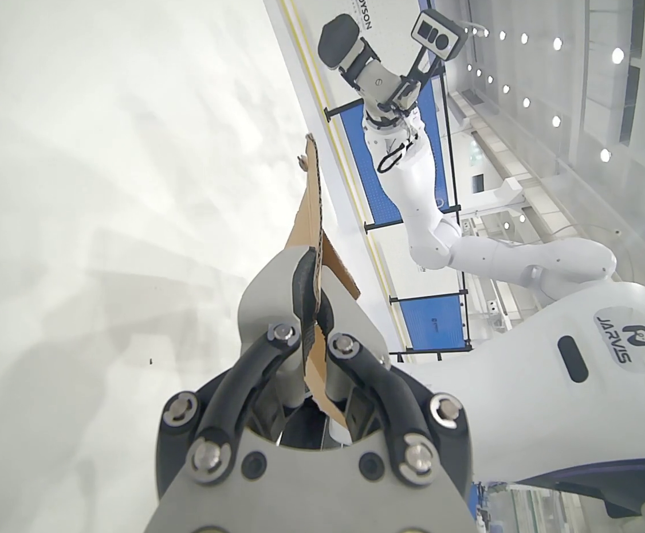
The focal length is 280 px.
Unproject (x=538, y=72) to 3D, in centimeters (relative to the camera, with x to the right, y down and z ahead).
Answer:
(373.8, -335.5, 456.1)

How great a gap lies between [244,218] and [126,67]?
20.4cm

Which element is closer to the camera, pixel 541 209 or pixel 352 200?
pixel 352 200

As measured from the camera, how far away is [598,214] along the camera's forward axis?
13.518ft

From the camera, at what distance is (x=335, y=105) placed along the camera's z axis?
9.430ft

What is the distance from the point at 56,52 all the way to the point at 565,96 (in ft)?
20.542

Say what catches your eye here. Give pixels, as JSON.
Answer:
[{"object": "cardboard", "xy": [311, 223]}]

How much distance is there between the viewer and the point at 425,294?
13.121 ft

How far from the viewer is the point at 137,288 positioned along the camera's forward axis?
9.00 inches

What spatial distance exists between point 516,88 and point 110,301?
24.149 feet

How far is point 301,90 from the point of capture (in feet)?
8.197

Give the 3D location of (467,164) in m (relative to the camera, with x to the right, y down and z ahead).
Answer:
(3.214, -2.265, 6.102)

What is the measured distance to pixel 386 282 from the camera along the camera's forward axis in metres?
4.090

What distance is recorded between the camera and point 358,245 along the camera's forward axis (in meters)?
3.314

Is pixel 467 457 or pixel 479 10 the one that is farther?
pixel 479 10

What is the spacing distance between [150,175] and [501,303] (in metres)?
6.050

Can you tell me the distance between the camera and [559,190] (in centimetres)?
483.2

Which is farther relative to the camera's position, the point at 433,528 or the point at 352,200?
the point at 352,200
